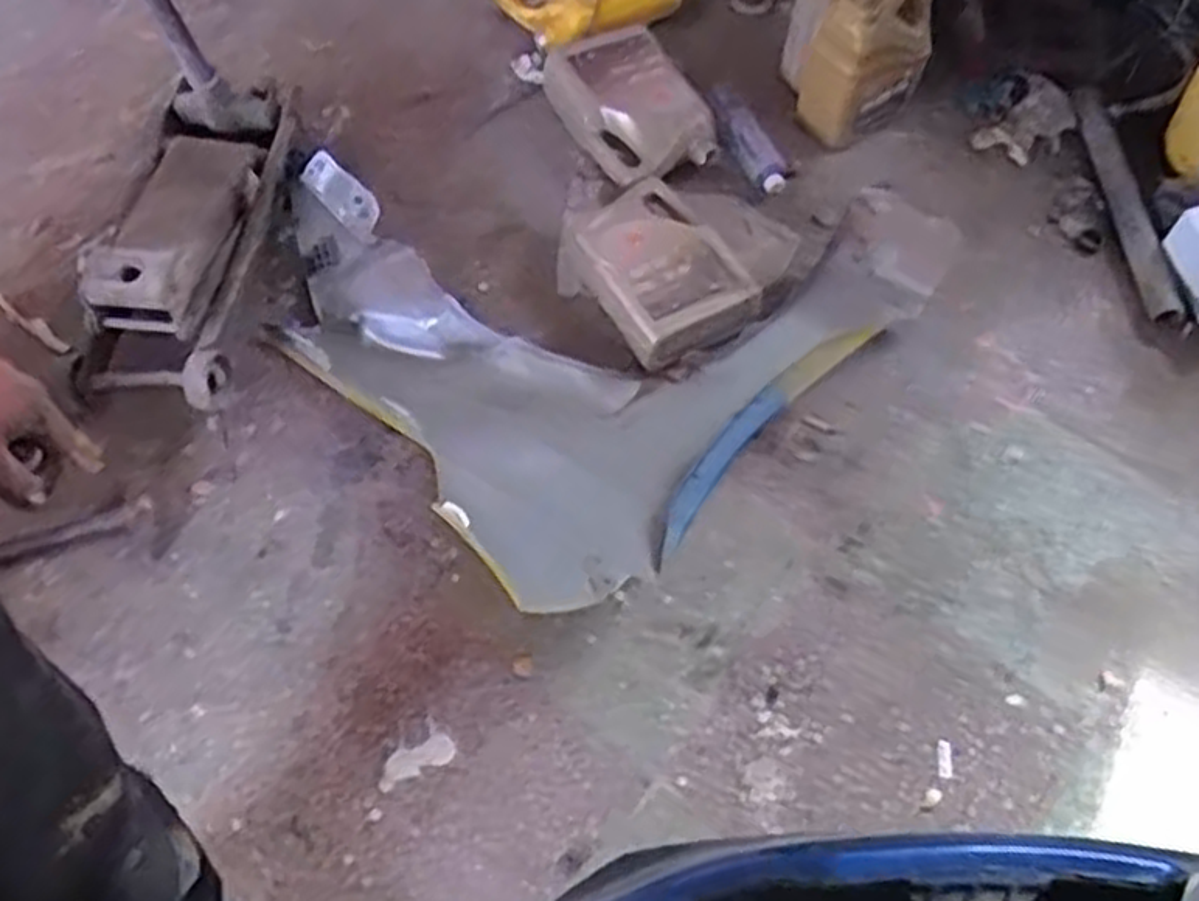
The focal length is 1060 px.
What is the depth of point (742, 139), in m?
1.833
